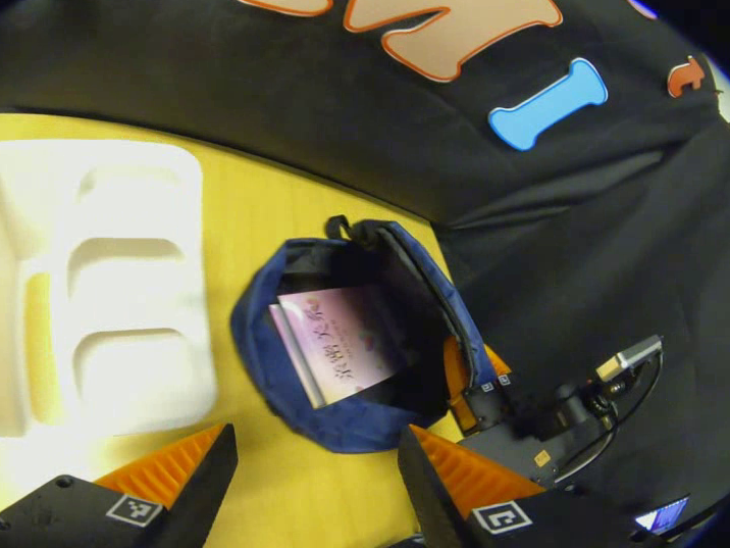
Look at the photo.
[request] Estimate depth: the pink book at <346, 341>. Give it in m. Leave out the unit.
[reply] 0.409
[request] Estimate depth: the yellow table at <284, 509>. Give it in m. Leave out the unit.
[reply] 0.266
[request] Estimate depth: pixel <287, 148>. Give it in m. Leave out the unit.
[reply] 0.525
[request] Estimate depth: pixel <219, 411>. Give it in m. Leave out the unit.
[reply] 0.300
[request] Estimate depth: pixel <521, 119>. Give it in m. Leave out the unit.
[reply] 0.493
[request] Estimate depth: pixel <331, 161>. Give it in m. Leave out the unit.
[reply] 0.578
